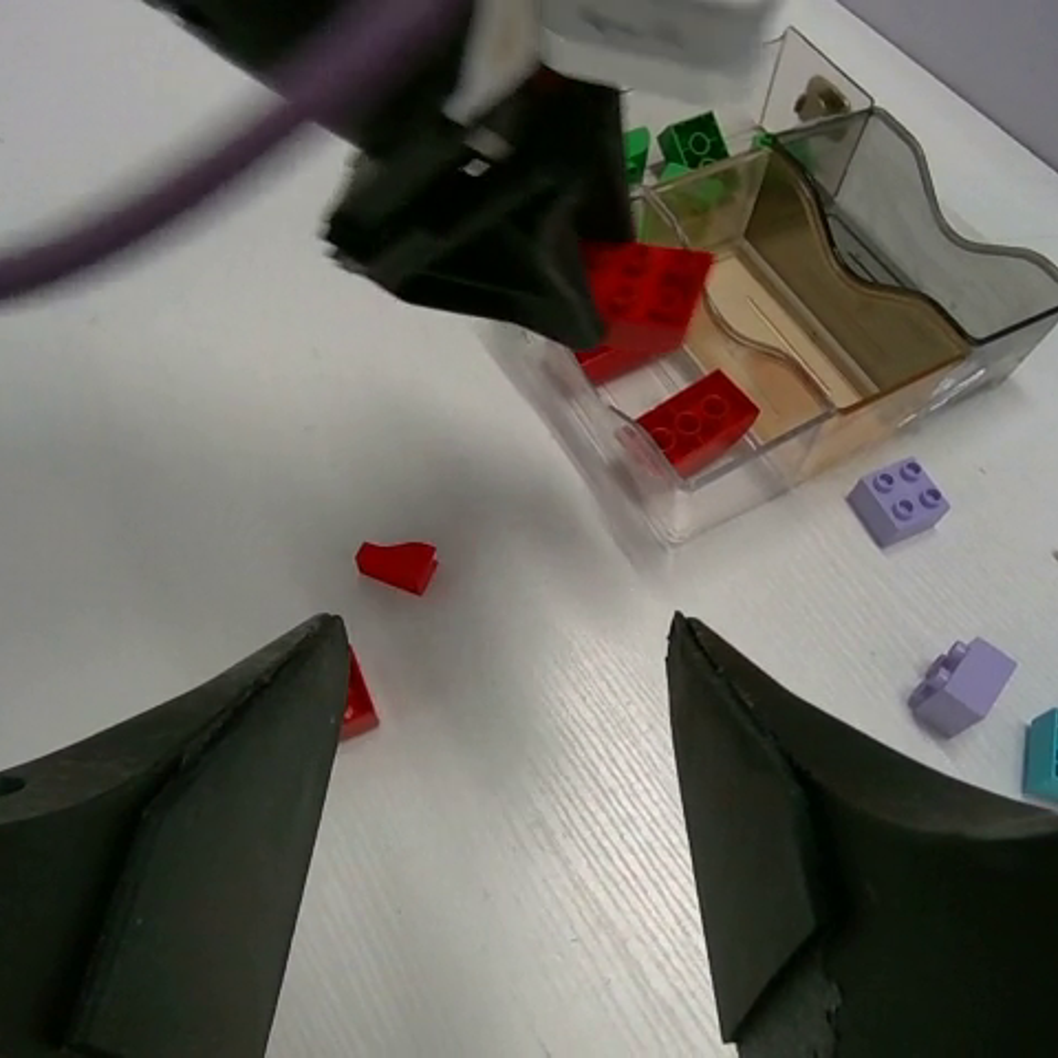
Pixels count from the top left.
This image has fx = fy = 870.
[request] If the robot finishes with the lilac brick at column 962, row 688 and moves on to the small red lego at column 406, row 567, is its sideways motion in the image to the right or left?
[reply] left
[request] Rotate this image 180 degrees: would the lilac brick at column 962, row 688 then appear lower than the green lego at column 691, row 144?
[reply] no
[request] If your gaze crosses the photo side to side and lands on the small red lego at column 406, row 567 earlier than the green lego at column 691, row 144, which edge is it heading toward, left or right?
[reply] right
[request] Starting above the green lego at column 691, row 144, does the gripper need to move left in the image to reach the lilac brick at column 962, row 688?
[reply] no
[request] If both were identical tools, which would look larger to this wrist camera, the green lego at column 691, row 144 or the lilac brick at column 962, row 688?
[reply] the lilac brick
